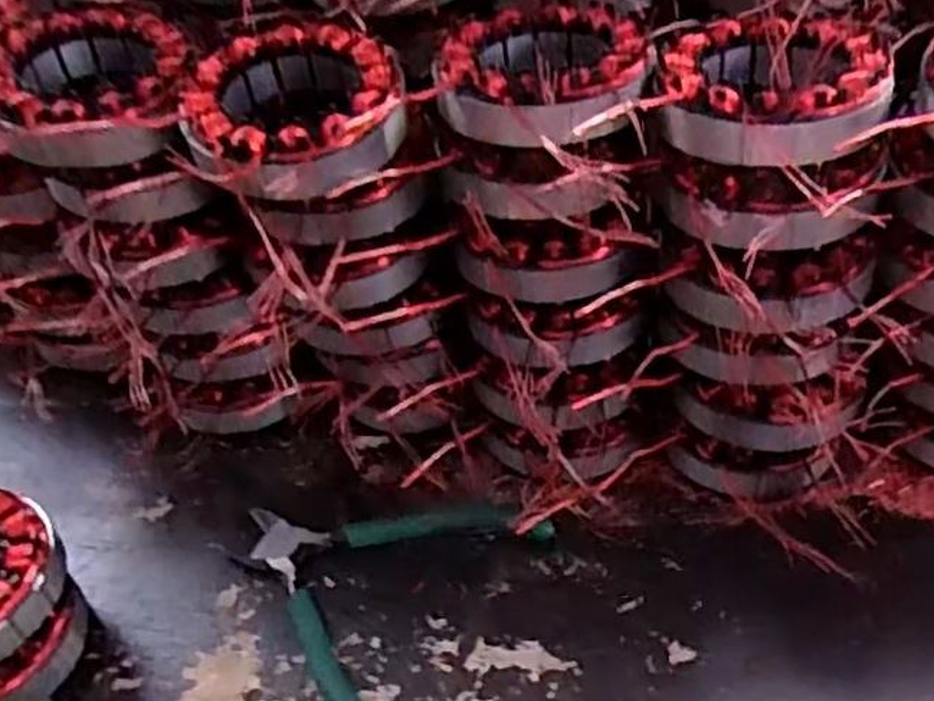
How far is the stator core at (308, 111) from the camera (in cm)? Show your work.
Edge pixels: (179, 111), (407, 111)
Physical size ~ 9.1 cm
Size in pixels = 407 - 179 = 228 px
Focal length ~ 930 px
Depth = focal length * physical size / size in pixels = 930 * 9.1 / 228 = 37.1 cm
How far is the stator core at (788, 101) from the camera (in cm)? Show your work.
Edge pixels: (653, 92), (893, 87)
Physical size ~ 9.1 cm
Size in pixels = sqrt((893 - 653)**2 + (92 - 87)**2) = 240 px
Depth = focal length * physical size / size in pixels = 930 * 9.1 / 240 = 35.3 cm
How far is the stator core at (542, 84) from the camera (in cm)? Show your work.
Edge pixels: (433, 76), (646, 76)
Physical size ~ 8.6 cm
Size in pixels = 646 - 433 = 213 px
Depth = focal length * physical size / size in pixels = 930 * 8.6 / 213 = 37.5 cm
